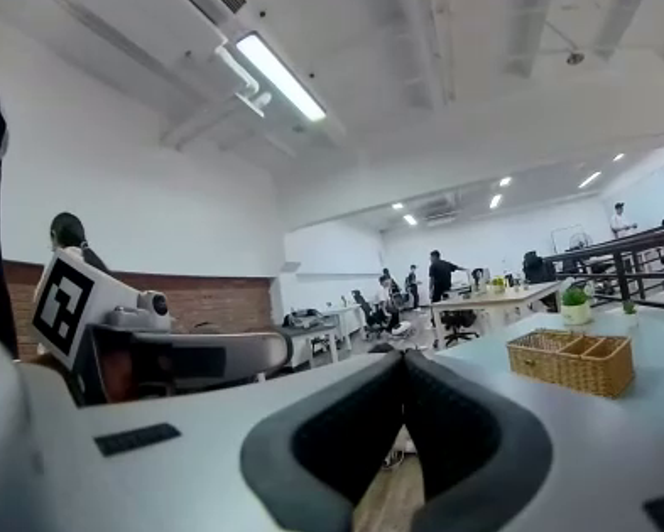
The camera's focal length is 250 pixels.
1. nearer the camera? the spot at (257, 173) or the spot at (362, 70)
The spot at (362, 70).
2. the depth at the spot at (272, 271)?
Approx. 3.75 meters.
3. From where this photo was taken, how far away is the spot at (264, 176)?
Approx. 3.86 meters.
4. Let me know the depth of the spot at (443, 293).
Approx. 4.32 meters.
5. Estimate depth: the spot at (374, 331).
Approx. 5.28 meters.
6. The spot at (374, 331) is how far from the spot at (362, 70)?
Approx. 4.64 meters.
